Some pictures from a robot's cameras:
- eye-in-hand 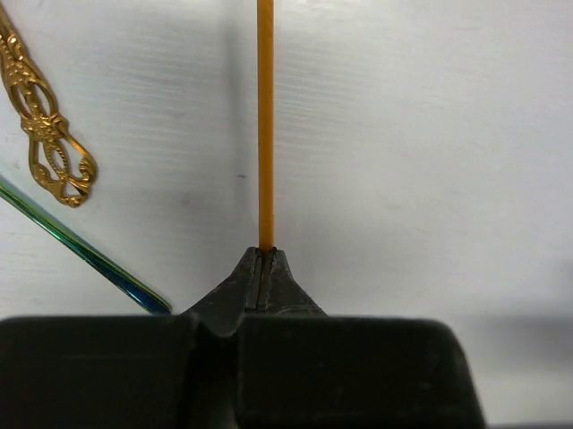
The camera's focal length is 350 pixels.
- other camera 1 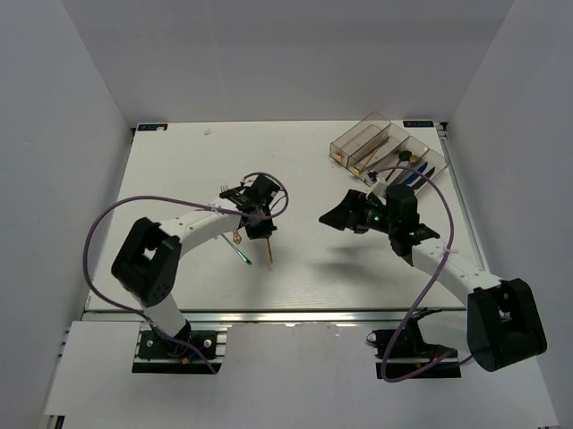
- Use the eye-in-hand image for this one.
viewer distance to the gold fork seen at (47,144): 13.8 cm.
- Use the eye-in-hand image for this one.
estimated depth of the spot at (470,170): 17.4 cm.
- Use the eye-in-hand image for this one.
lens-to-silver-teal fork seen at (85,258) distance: 16.8 cm.
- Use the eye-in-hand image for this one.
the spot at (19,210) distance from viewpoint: 15.1 cm.
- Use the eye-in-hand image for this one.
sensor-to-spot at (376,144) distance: 16.0 cm.
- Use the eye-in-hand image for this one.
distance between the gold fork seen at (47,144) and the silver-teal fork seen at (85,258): 5.7 cm.
